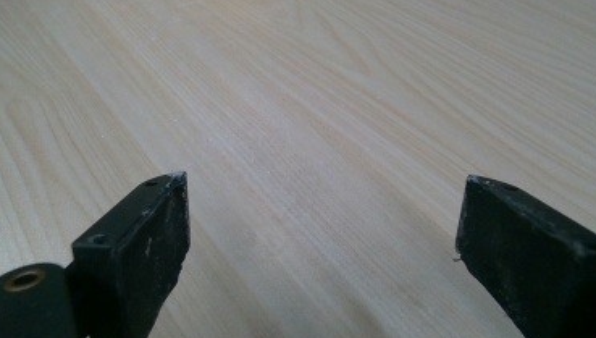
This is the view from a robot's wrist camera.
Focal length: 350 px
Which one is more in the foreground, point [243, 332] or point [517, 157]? point [243, 332]
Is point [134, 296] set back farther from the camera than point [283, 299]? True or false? false
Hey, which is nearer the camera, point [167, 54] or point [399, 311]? point [399, 311]
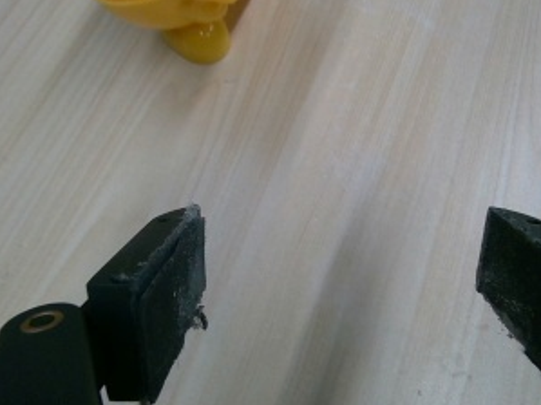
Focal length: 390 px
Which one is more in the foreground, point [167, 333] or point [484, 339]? point [167, 333]
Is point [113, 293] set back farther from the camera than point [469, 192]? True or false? false
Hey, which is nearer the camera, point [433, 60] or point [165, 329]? point [165, 329]
